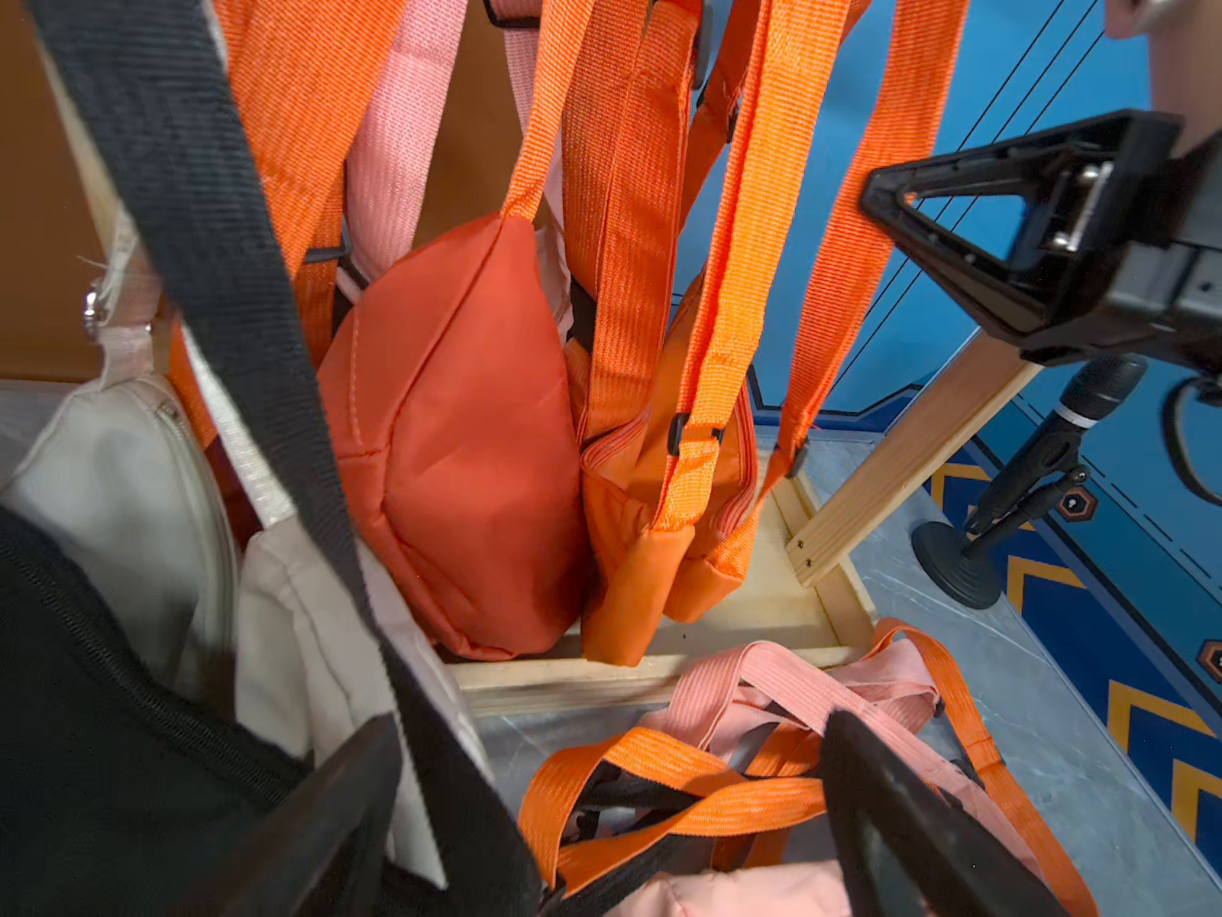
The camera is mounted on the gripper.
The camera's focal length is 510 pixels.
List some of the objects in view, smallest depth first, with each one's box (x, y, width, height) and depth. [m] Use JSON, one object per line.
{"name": "white bag", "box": [183, 327, 308, 558], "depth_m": 0.190}
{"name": "orange bag", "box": [320, 0, 272, 659], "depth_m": 0.198}
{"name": "orange bag", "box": [565, 0, 400, 665], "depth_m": 0.217}
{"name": "pink bag", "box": [640, 641, 401, 233], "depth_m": 0.398}
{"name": "black microphone stand", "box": [912, 465, 177, 145], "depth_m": 0.640}

